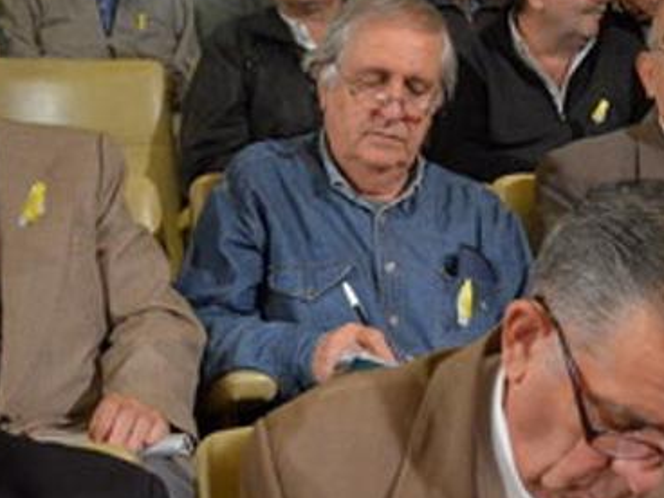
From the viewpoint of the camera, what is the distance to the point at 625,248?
2197 mm

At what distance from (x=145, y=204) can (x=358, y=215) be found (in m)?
0.37

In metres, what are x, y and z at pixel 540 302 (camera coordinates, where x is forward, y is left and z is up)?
(2.26, -0.20, -0.05)

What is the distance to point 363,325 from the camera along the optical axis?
144 inches

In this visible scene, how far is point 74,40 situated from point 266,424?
378cm

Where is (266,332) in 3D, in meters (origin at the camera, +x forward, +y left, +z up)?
(3.63, 0.10, -0.13)

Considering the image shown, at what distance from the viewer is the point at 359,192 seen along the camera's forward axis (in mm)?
3875

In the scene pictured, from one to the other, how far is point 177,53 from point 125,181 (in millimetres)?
2317

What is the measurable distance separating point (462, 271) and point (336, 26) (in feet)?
1.47

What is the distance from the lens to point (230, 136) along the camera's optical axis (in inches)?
190

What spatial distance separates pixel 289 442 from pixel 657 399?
15.3 inches

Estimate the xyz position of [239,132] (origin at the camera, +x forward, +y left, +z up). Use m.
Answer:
(4.83, 0.18, 0.23)

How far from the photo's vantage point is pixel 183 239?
4670 mm

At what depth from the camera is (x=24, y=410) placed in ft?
11.0

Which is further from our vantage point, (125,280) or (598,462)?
(125,280)

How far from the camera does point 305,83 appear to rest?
495 cm

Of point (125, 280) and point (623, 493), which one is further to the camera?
point (125, 280)

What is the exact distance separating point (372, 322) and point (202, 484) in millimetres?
1317

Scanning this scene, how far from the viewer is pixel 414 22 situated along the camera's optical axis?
3.87 meters

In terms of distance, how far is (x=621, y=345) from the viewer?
7.15 feet
